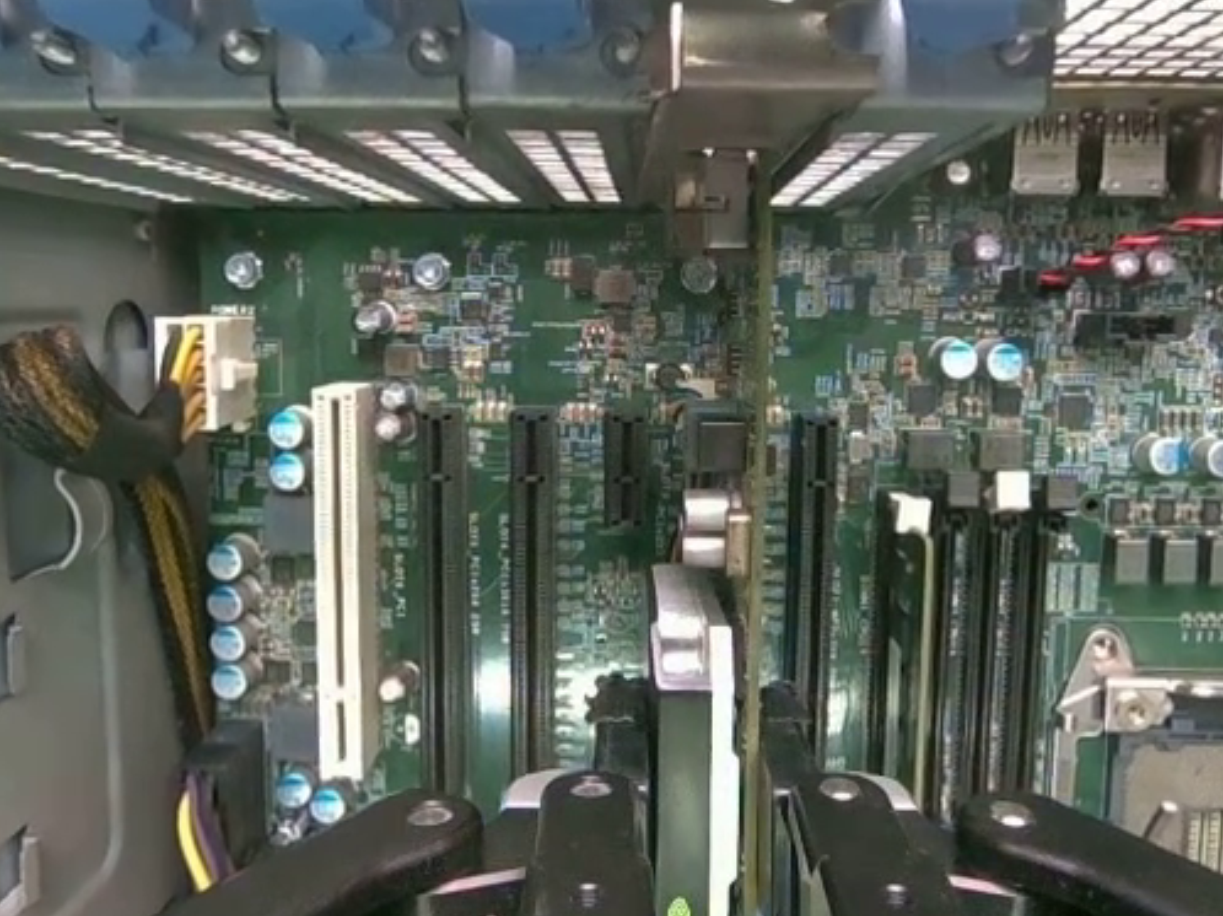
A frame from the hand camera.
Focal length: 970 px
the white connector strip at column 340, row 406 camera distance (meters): 0.202
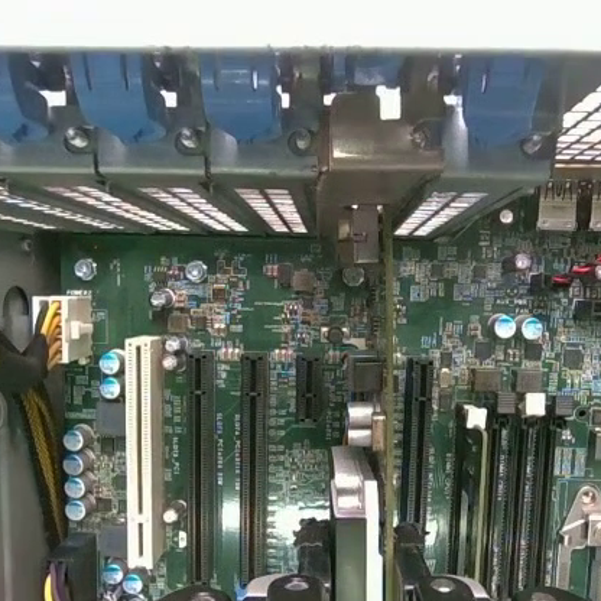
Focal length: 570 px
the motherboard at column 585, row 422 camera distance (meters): 0.216
